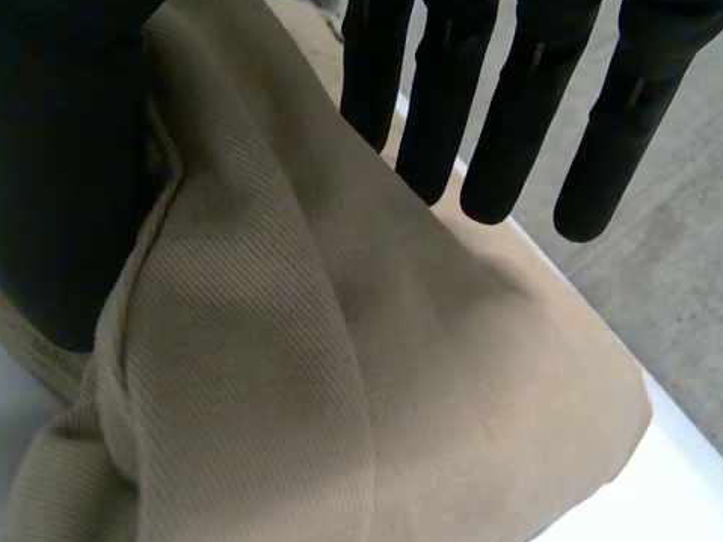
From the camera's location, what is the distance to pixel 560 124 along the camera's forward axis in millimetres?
675

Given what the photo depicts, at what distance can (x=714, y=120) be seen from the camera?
585 millimetres

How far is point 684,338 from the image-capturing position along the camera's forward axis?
0.575m

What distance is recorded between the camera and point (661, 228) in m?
0.600

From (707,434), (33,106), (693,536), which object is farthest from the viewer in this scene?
(707,434)

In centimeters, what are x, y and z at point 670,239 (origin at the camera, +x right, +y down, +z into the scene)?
(31.0, -3.2, 59.3)

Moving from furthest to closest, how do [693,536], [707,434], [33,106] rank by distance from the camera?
[707,434] → [693,536] → [33,106]

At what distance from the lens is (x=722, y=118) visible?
581mm

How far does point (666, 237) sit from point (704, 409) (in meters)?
0.172

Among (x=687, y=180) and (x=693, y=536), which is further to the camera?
(x=687, y=180)

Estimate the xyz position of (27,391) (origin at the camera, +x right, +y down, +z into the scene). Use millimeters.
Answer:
(-60, 22, 105)

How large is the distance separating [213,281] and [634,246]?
617 mm

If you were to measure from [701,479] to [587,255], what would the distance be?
0.288 m

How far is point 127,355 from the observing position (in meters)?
0.070

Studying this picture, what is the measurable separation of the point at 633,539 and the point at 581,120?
1.715 ft

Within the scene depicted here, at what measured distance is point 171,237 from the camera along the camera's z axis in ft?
0.249

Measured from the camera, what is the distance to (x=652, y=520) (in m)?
0.272

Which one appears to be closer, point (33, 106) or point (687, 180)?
point (33, 106)

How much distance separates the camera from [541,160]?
684 mm

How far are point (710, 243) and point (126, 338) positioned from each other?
2.042 feet

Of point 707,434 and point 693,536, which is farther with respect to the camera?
point 707,434

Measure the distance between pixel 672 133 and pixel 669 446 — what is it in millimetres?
344

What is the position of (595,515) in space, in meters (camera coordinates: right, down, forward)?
(0.093, 0.097, 0.230)
